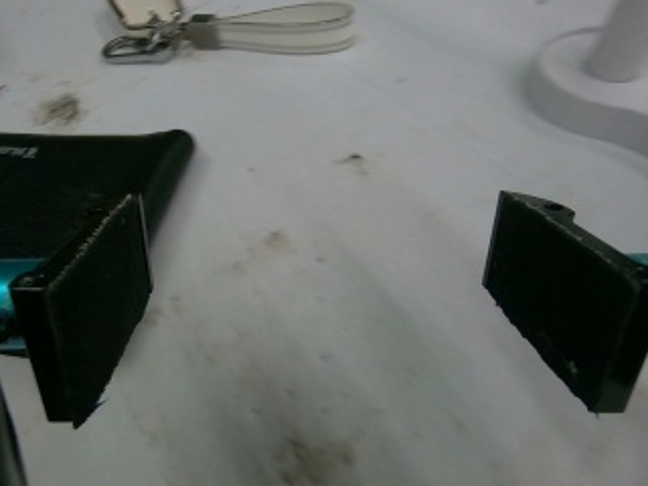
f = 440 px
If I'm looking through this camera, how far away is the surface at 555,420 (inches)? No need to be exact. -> approximately 5 in
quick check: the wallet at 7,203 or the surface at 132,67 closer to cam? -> the wallet at 7,203
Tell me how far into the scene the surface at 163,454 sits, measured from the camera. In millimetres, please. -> approximately 123 mm
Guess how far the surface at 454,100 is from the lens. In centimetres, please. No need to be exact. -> approximately 20 cm
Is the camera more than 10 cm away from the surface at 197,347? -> yes
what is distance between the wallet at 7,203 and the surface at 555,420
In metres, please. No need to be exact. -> approximately 0.20 m
